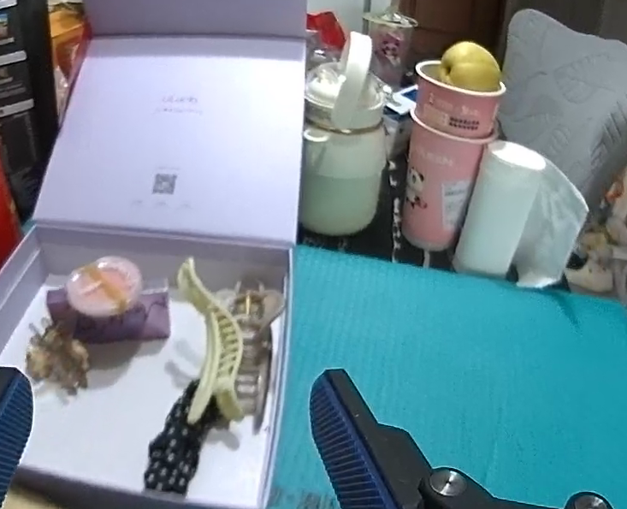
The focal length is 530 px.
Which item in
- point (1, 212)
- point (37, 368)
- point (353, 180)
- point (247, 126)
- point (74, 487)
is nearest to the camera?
point (74, 487)

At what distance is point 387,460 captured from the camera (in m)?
0.092

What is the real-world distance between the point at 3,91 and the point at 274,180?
0.268 meters

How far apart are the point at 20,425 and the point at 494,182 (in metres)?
0.439

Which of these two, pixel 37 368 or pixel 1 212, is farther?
pixel 1 212

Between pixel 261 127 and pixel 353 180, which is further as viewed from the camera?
pixel 353 180

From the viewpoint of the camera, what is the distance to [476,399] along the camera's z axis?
38.2 centimetres

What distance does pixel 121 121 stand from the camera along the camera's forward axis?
441mm

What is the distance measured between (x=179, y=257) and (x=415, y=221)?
245 mm

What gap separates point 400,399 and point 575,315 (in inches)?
8.31

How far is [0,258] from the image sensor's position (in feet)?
1.289

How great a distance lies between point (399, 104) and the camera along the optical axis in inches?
26.44

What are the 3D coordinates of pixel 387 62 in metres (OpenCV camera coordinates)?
(0.138, -0.318, 0.848)

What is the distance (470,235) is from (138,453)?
360mm

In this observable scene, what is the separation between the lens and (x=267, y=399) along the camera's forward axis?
356mm

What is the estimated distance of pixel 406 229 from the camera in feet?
1.803

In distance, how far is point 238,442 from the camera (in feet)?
1.087

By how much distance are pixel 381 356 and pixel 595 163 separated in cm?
37.7

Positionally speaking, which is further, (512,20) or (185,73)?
(512,20)

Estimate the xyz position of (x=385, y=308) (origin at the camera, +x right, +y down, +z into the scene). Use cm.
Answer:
(6.3, 4.6, 45.0)

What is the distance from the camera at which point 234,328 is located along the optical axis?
343 millimetres

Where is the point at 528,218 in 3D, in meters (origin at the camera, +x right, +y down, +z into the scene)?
(0.208, -0.032, 0.476)

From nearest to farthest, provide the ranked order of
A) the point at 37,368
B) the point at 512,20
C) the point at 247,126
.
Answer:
the point at 37,368 → the point at 247,126 → the point at 512,20
